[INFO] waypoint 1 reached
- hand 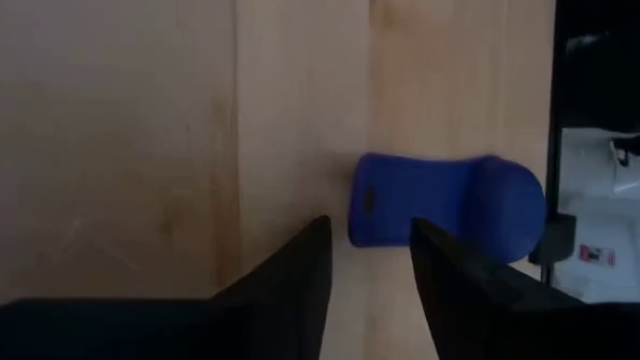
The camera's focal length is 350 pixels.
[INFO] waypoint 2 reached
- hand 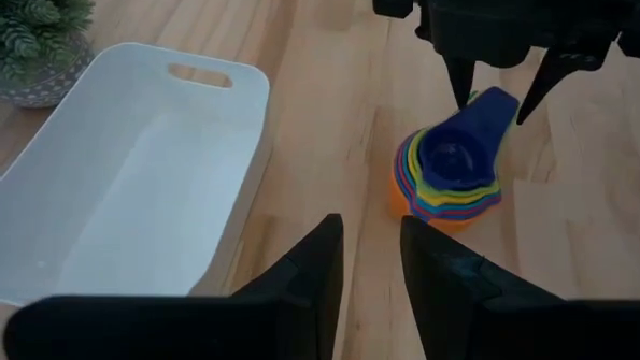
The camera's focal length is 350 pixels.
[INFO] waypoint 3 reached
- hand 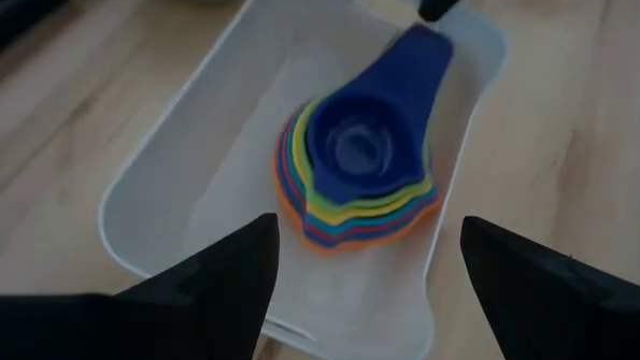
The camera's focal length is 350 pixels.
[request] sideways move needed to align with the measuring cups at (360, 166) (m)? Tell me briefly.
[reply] That's 0.003 meters to the left.
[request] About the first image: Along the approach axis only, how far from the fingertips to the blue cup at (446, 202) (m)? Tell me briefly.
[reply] Roughly 0.030 meters ahead of the tips.
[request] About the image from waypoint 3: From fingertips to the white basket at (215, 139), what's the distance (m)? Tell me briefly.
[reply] Roughly 0.134 meters.
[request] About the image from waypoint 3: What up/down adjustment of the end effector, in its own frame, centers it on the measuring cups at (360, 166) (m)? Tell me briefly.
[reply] Roughly 0.002 meters up.
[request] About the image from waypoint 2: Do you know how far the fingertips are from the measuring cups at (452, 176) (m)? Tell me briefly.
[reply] That's about 0.167 meters.
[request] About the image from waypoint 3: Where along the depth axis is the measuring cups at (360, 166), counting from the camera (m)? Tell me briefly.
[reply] Depth: 0.168 meters.
